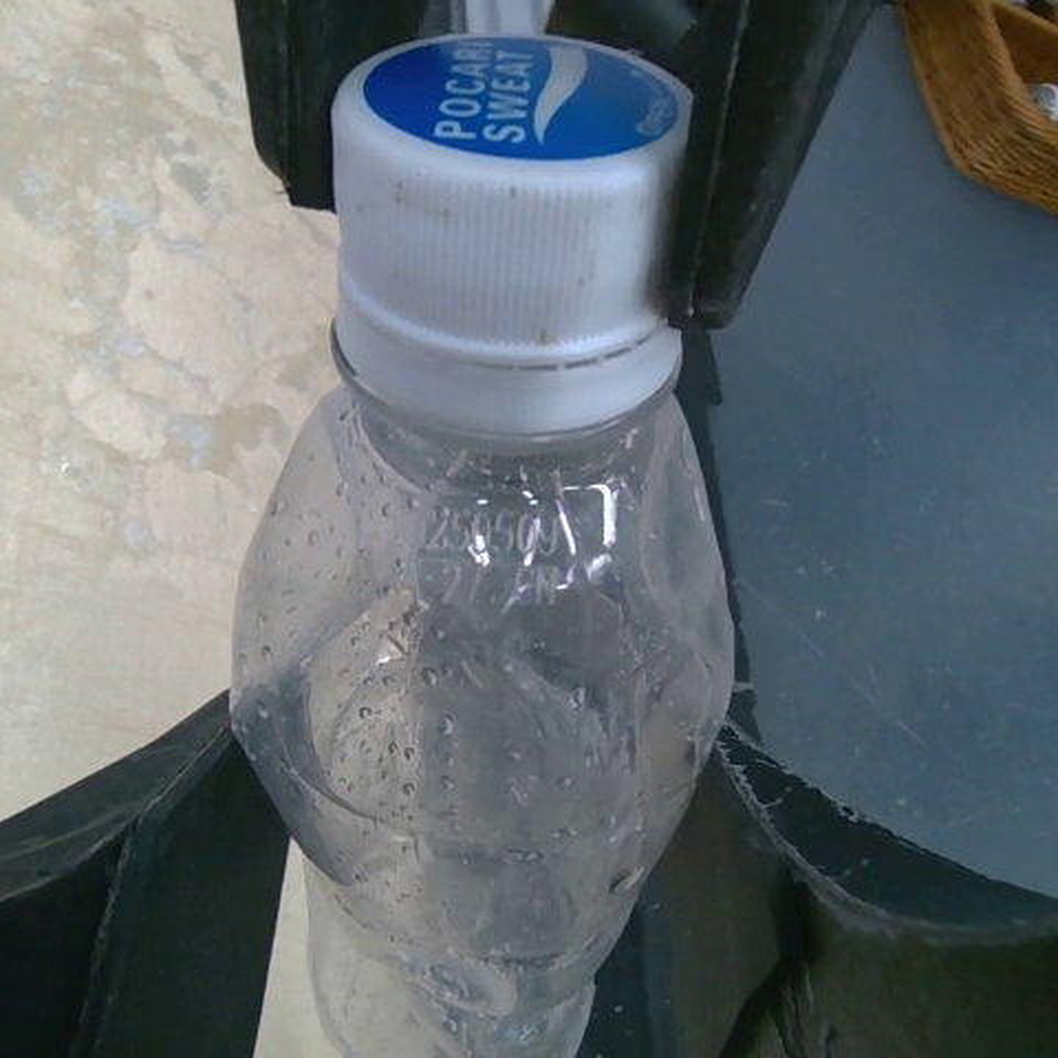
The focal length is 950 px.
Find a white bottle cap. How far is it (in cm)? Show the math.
Pixel: (508, 133)
Opposite edges: (343, 231), (667, 240)
Apparent size = sqrt((667 - 343)**2 + (240 - 231)**2) = 324 px
Real size ~ 2.5 cm
Distance = focal length * real size / apparent size = 950 * 2.5 / 324 = 7.3 cm
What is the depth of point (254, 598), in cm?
10.0
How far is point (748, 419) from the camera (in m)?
0.486
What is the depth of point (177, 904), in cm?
8.8
